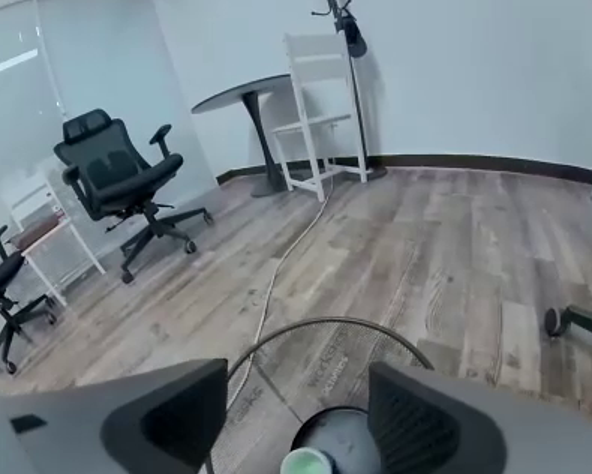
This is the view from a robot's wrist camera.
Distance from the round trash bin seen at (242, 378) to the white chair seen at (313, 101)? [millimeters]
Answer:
Roughly 1738mm.
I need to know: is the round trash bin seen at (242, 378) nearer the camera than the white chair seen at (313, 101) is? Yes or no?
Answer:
yes
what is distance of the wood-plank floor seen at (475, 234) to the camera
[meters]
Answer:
It's about 0.704m away.
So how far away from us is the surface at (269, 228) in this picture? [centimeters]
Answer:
That's 115.0cm.
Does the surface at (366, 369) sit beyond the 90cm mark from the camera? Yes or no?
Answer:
no
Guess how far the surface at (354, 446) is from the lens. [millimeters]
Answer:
I'd say 307mm.
